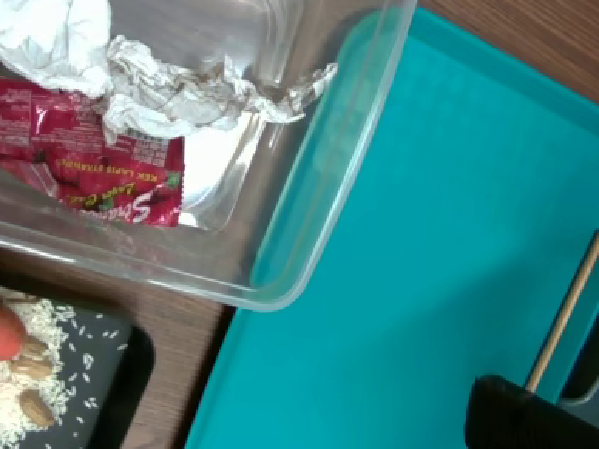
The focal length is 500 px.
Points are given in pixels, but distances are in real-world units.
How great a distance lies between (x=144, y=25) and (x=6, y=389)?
0.762ft

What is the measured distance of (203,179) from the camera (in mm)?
307

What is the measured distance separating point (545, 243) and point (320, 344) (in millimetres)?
204

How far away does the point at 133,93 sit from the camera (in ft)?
0.809

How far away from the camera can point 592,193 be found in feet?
1.435

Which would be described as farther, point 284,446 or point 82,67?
point 284,446

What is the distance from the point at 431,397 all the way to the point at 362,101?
0.279 m

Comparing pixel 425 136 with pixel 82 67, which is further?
pixel 425 136

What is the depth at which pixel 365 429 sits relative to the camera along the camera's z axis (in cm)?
40.3

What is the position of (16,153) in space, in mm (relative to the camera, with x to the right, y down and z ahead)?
(-145, -36, 238)

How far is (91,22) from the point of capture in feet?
0.783

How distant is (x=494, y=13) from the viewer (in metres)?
0.370

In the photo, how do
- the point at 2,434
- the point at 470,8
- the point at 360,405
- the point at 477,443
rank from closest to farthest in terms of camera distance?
the point at 477,443 → the point at 2,434 → the point at 470,8 → the point at 360,405

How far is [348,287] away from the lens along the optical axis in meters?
0.368

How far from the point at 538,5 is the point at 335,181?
253 mm

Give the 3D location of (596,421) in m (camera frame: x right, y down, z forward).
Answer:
(0.233, 0.156, 0.433)

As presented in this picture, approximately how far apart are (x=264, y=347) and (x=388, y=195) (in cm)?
13.8

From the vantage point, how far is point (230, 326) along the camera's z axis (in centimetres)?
32.9

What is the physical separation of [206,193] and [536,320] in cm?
30.2

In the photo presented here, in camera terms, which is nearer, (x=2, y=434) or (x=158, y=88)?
(x=158, y=88)

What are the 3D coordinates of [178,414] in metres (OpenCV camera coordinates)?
(-0.085, 0.132, 0.342)

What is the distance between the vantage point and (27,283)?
282 millimetres

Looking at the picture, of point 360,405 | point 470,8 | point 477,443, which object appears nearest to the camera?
point 477,443
